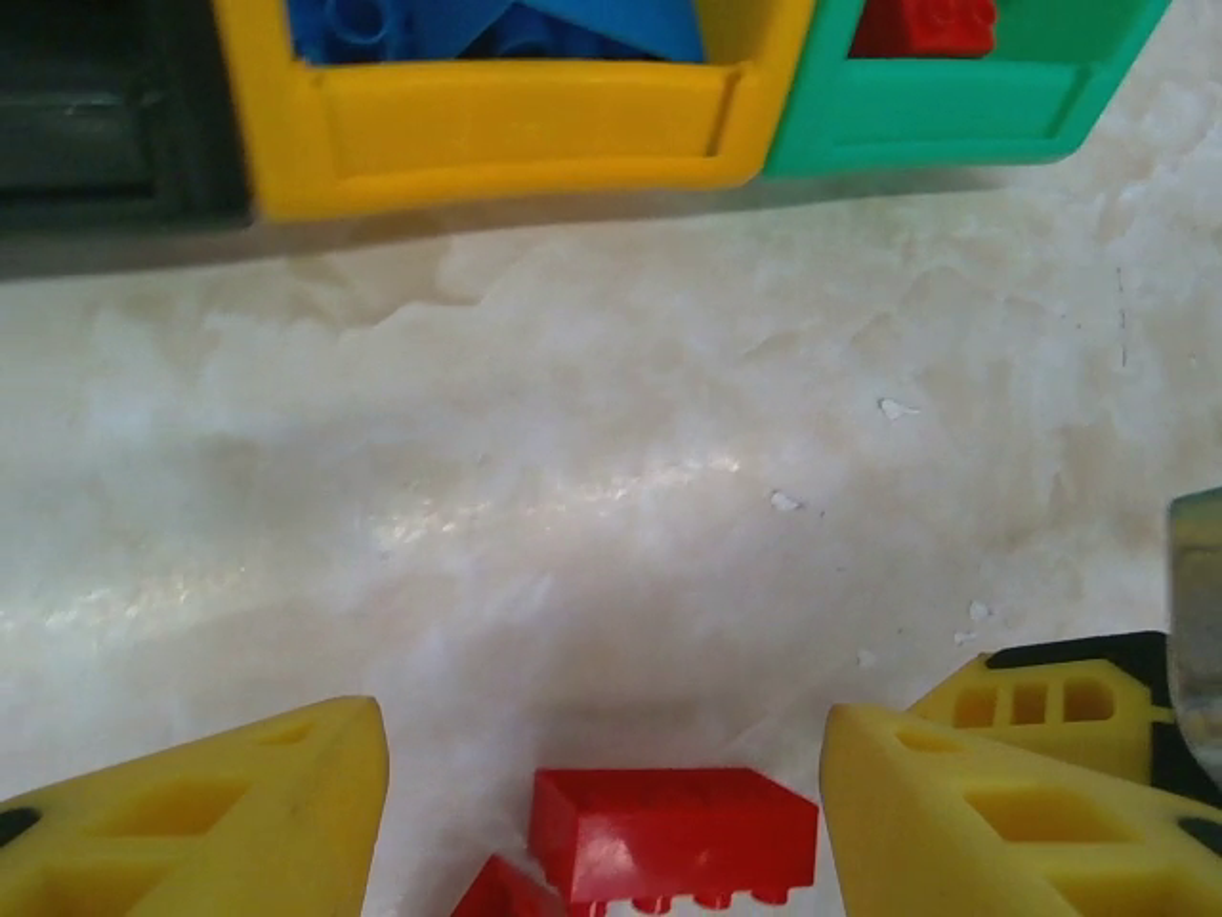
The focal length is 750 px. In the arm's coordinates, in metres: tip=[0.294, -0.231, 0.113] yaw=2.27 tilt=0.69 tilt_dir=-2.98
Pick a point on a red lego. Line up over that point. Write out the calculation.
Red lego: at (646, 839)
Going straight down, the gripper lands at: (446, 650)
Gap right in the picture ≈ 0.039 m
Gap up in the picture ≈ -0.039 m
Picture right, in the arm's axes = (cos(yaw), sin(yaw)) = (cos(2.27), sin(2.27)) = (-0.644, 0.765)
Picture up, in the arm's axes = (-sin(yaw), cos(yaw)) = (-0.765, -0.644)
Move = gap right · picture right + gap up · picture up = 0.039 · (-0.644, 0.765) + (-0.039) · (-0.765, -0.644) = (0.005, 0.055) m
New position = tip + move = (0.294, -0.231) + (0.005, 0.055) = (0.299, -0.176) m
Distance to move = √(0.005² + 0.055²) = 0.055 m
Already lined up (within 0.02 m)? 0.055 ≥ 0.02, so no
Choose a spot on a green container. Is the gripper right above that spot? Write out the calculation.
Green container: at (1024, 104)
Going straight down, the gripper lands at: (446, 650)
Gap right in the picture ≈ 0.152 m
Gap up in the picture ≈ 0.154 m
Picture right, in the arm's axes = (cos(yaw), sin(yaw)) = (cos(2.27), sin(2.27)) = (-0.644, 0.765)
Picture up, in the arm's axes = (-sin(yaw), cos(yaw)) = (-0.765, -0.644)
Move = gap right · picture right + gap up · picture up = 0.152 · (-0.644, 0.765) + 0.154 · (-0.765, -0.644) = (-0.216, 0.017) m
New position = tip + move = (0.294, -0.231) + (-0.216, 0.017) = (0.078, -0.214) m
Distance to move = √((-0.216)² + 0.017²) = 0.217 m
Lined up (within 0.02 m)? 0.217 ≥ 0.02, so no
